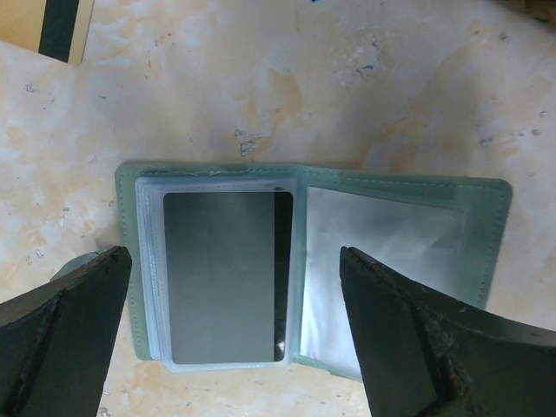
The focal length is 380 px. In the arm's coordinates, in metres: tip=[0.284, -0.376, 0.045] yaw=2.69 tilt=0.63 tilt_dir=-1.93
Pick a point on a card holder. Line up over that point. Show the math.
Card holder: at (389, 230)
Where the gripper would land: (236, 242)
Error right in the image ≈ 0.066 m
Error up in the image ≈ 0.006 m
Image right, in the arm's axes = (cos(yaw), sin(yaw)) = (cos(2.69), sin(2.69)) = (-0.900, 0.436)
Image up, in the arm's axes = (-sin(yaw), cos(yaw)) = (-0.436, -0.900)
Move = error right × image right + error up × image up = 0.066 × (-0.900, 0.436) + 0.006 × (-0.436, -0.900) = (-0.062, 0.023) m
New position = tip + move = (0.284, -0.376) + (-0.062, 0.023) = (0.222, -0.353) m
Length of the move = √((-0.062)² + 0.023²) = 0.066 m
Lined up already (within 0.02 m)? 0.066 ≥ 0.02, so no
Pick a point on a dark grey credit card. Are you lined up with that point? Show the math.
Dark grey credit card: at (224, 278)
Where the gripper would land: (236, 242)
Error right in the image ≈ -0.006 m
Error up in the image ≈ -0.018 m
Image right, in the arm's axes = (cos(yaw), sin(yaw)) = (cos(2.69), sin(2.69)) = (-0.900, 0.436)
Image up, in the arm's axes = (-sin(yaw), cos(yaw)) = (-0.436, -0.900)
Move = error right × image right + error up × image up = -0.006 × (-0.900, 0.436) + (-0.018) × (-0.436, -0.900) = (0.013, 0.014) m
New position = tip + move = (0.284, -0.376) + (0.013, 0.014) = (0.297, -0.362) m
Length of the move = √(0.013² + 0.014²) = 0.019 m
Lined up (within 0.02 m)? 0.019 < 0.02, so yes
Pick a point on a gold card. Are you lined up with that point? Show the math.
Gold card: at (24, 26)
Where the gripper would land: (236, 242)
Error right in the image ≈ -0.088 m
Error up in the image ≈ 0.090 m
Image right, in the arm's axes = (cos(yaw), sin(yaw)) = (cos(2.69), sin(2.69)) = (-0.900, 0.436)
Image up, in the arm's axes = (-sin(yaw), cos(yaw)) = (-0.436, -0.900)
Move = error right × image right + error up × image up = -0.088 × (-0.900, 0.436) + 0.090 × (-0.436, -0.900) = (0.040, -0.119) m
New position = tip + move = (0.284, -0.376) + (0.040, -0.119) = (0.324, -0.495) m
Length of the move = √(0.040² + (-0.119)²) = 0.126 m
Lined up (within 0.02 m)? 0.126 ≥ 0.02, so no
